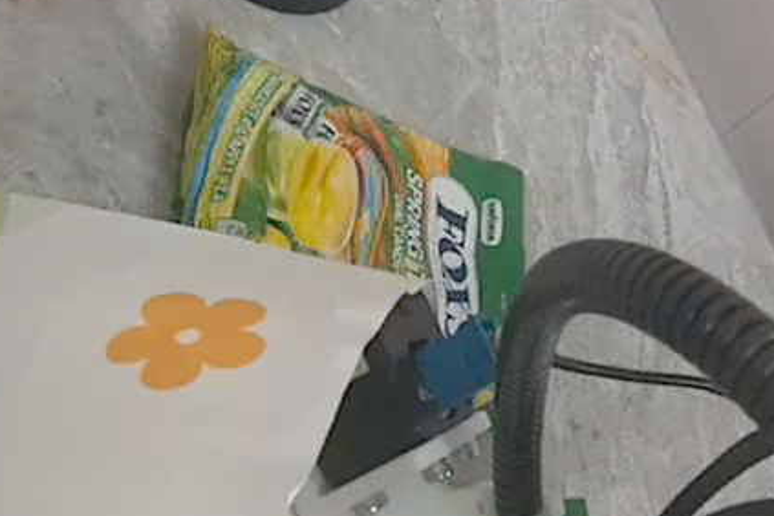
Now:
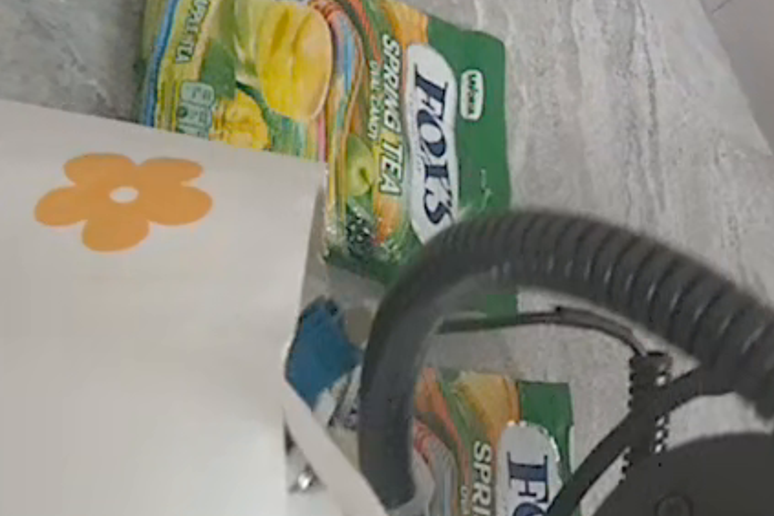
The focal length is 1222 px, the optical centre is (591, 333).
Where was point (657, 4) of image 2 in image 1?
[671, 129]
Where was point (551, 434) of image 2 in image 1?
out of view
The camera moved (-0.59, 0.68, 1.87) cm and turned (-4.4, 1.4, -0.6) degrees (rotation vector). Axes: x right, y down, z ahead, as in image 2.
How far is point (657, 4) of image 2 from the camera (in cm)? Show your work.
Match in image 1: (671, 129)
Lens distortion: small, but non-square pixels can throw off triangulation
Depth ≈ 69.2 cm
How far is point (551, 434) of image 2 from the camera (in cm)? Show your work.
Match in image 1: out of view, so can't triangulate
Depth ≈ 50.4 cm
